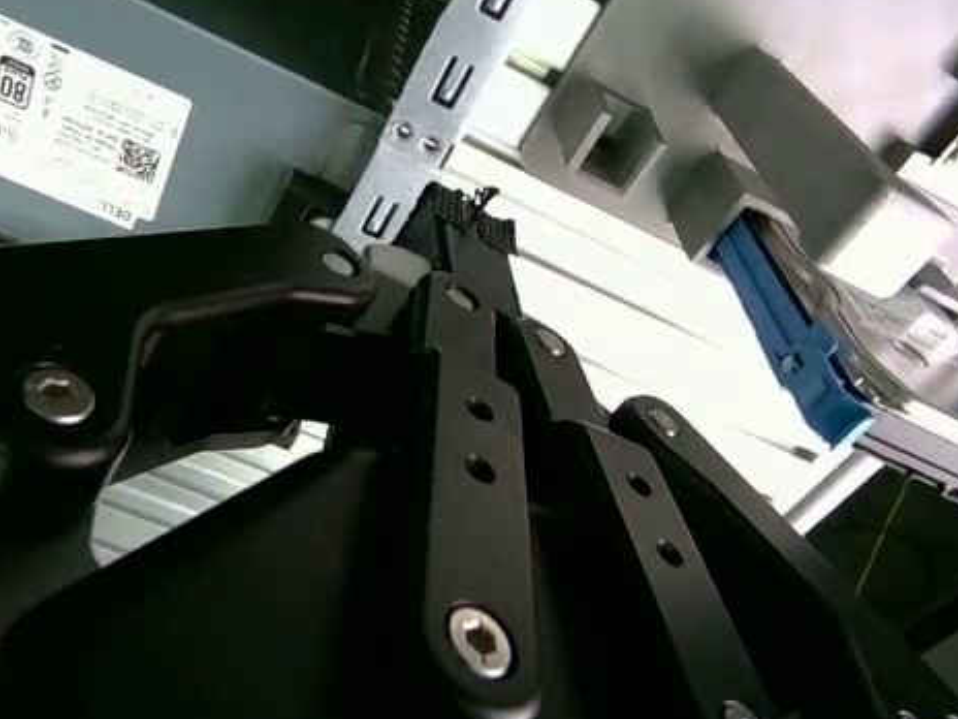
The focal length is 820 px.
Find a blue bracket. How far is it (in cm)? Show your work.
Pixel: (802, 346)
Opposite edges: (764, 351), (810, 320)
Apparent size = √((810 − 764)² + (351 − 320)²) = 55 px
True size ≈ 1.9 cm
Distance from the camera = focal length × true size ÷ apparent size = 820 × 1.9 ÷ 55 = 28.3 cm
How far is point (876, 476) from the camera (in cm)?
151.6
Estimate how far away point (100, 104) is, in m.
0.203
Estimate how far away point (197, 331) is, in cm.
9.4
